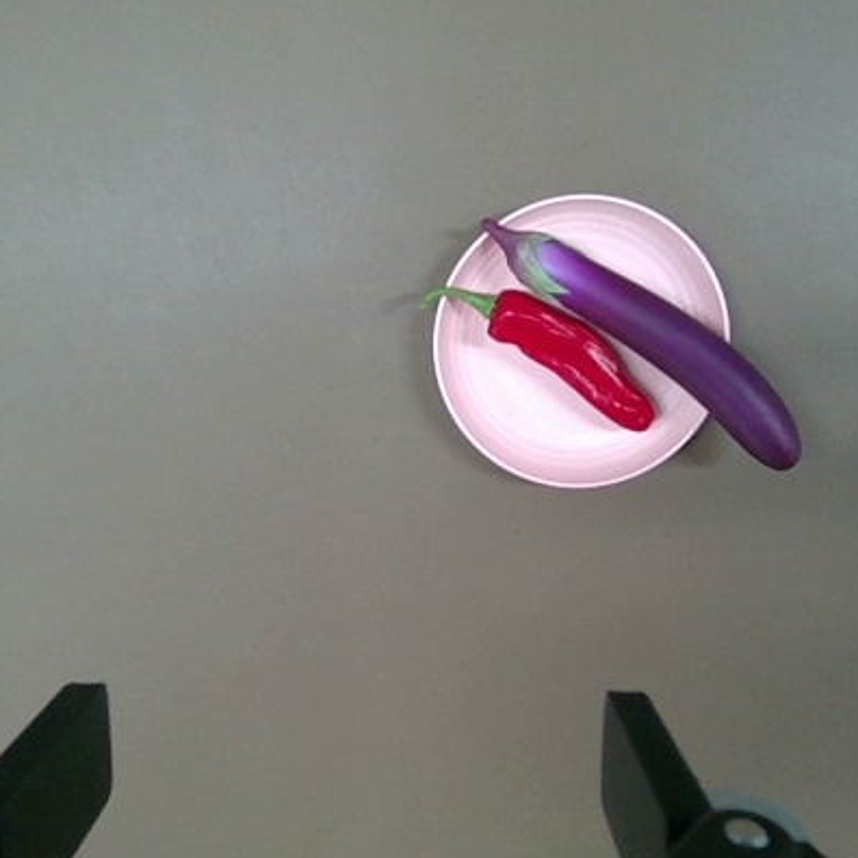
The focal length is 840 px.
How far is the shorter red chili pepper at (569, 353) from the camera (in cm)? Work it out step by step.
Real size ≈ 14.8 cm
Endpoints: (467, 290), (653, 405)
Apparent size = √((653 - 467)² + (405 - 290)²) = 219 px
Depth = focal length · real size / apparent size = 840 · 14.8 / 219 = 56.8 cm
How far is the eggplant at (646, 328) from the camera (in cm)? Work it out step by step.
Real size ≈ 22.4 cm
Endpoints: (515, 230), (799, 443)
Apparent size = √((799 - 515)² + (443 - 230)²) = 355 px
Depth = focal length · real size / apparent size = 840 · 22.4 / 355 = 53.0 cm
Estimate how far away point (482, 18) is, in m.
0.559
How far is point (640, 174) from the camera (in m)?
0.570
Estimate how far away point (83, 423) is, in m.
0.625
